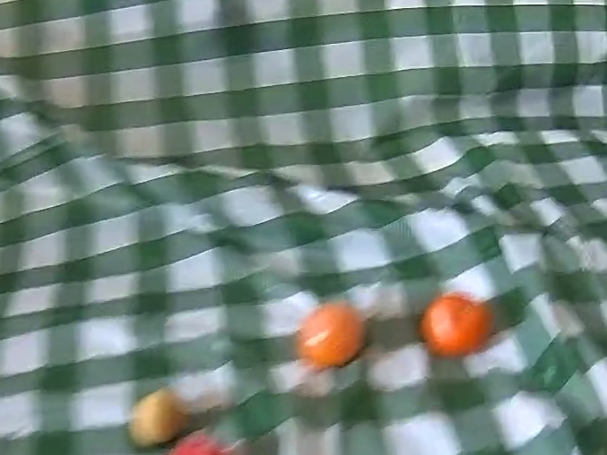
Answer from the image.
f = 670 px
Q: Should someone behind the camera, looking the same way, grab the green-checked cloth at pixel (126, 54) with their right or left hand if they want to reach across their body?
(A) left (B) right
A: (B) right
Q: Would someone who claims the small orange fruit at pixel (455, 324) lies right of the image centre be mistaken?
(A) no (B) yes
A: (A) no
